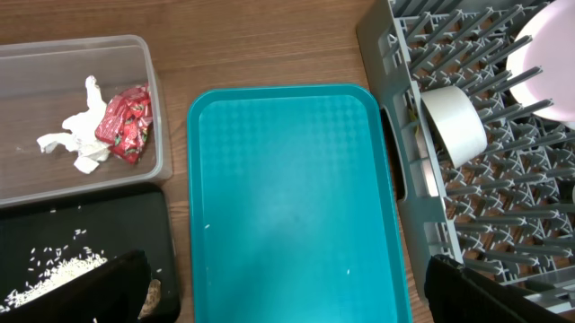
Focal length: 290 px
Q1. From the tips of the fingers, how far forward along the approach axis is the black tray near (89, 228)? A rough figure will do. Answer in a sentence.
A1. The remaining forward travel before the fingers are even with the black tray near (89, 228) is 25 cm.

Q2. The napkin near (74, 135) and the red wrapper near (125, 125), which one is more close to the robot fingers? Answer in a sentence.
A2. Of the two candidates, the napkin near (74, 135) and the red wrapper near (125, 125), the one nearest the TCP is the red wrapper.

Q3. Lateral shift needed to align the end effector with the black tray near (89, 228)? A rough figure will do. Answer in a sentence.
A3. The arm's lateral step to align the jaws with the black tray near (89, 228) is 28 cm to the left.

